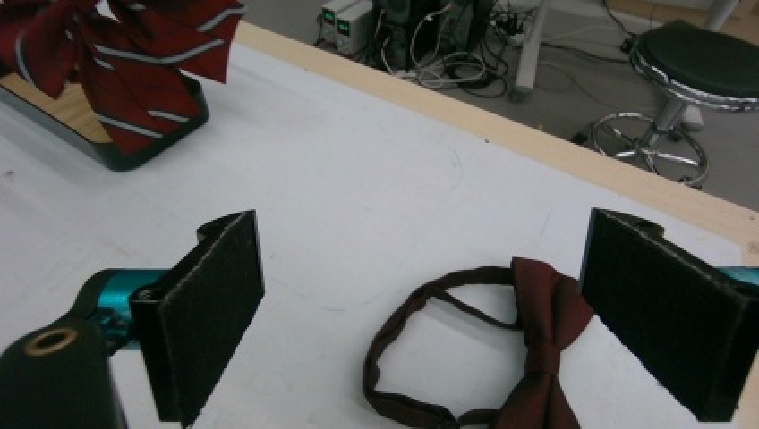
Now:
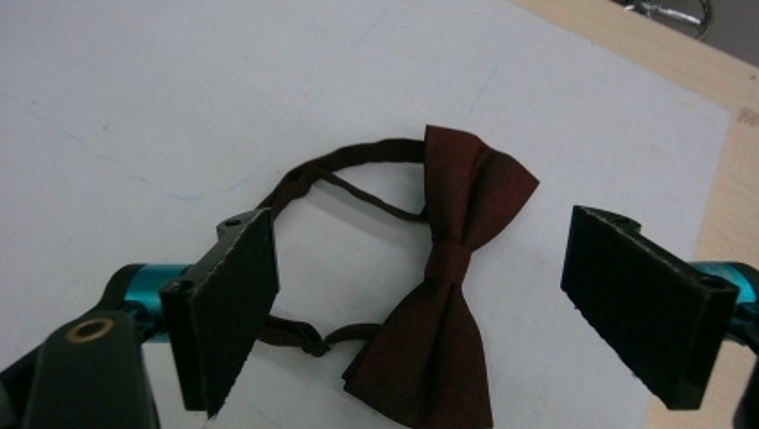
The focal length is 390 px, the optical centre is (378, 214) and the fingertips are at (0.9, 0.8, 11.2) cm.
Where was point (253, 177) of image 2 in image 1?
[382, 295]
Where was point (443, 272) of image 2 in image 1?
[543, 366]
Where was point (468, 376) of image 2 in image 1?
out of view
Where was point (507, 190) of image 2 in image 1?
[578, 304]
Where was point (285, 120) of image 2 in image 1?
[401, 253]
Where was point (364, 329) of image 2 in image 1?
[485, 414]
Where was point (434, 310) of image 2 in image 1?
[541, 396]
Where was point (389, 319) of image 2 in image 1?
[504, 405]
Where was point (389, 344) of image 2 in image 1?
[508, 426]
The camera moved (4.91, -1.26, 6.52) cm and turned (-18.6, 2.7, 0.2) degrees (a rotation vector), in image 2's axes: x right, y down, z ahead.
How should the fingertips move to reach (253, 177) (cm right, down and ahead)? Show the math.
Match in image 1: (382, 295)
Lens distortion: small
With the camera's turn undone = (382, 295) rotated by (18.6, -2.7, -0.2) degrees = (364, 167)
Disparity in x = 364 − 253 = 111 px
Pixels from centre = 364 − 378 = -14 px
Depth = (focal length × move right − pixels from centre × move ahead) ÷ disparity = (390 × 4.91 − (-14) × 6.52) ÷ 111 = (1914.9 − (-91.28)) ÷ 111 = 2006.18 ÷ 111 = 18.1 cm
Right of the camera = (x − centre x) × depth ÷ focal length = (253 − 378) × 18.1 ÷ 390 = -5.8 cm
Down from the camera = (y − centre y) × depth ÷ focal length = (177 − 214) × 18.1 ÷ 390 = -1.7 cm
Offset = (right, down, depth) − fingertips = (-5.8, -1.7, 18.1) − (0.9, 0.8, 11.2) = (-6.7, -2.5, 6.9) cm
Would closing now pinch that exact spot? no
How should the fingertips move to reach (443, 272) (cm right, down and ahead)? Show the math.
Match in image 1: (543, 366)
Lens distortion: small
With the camera's turn undone = (543, 366) rotated by (18.6, -2.7, -0.2) degrees = (512, 230)
Disparity in x = 512 − 443 = 69 px
Pixels from centre = 512 − 378 = 134 px
Depth = (focal length × move right − pixels from centre × move ahead) ÷ disparity = (390 × 4.91 − 134 × 6.52) ÷ 69 = (1914.9 − 873.68) ÷ 69 = 1041.22 ÷ 69 = 15.1 cm
Right of the camera = (x − centre x) × depth ÷ focal length = (443 − 378) × 15.1 ÷ 390 = 2.5 cm
Down from the camera = (y − centre y) × depth ÷ focal length = (272 − 214) × 15.1 ÷ 390 = 2.2 cm
Offset = (right, down, depth) − fingertips = (2.5, 2.2, 15.1) − (0.9, 0.8, 11.2) = (1.6, 1.4, 3.9) cm
Would closing now pinch that exact spot? no
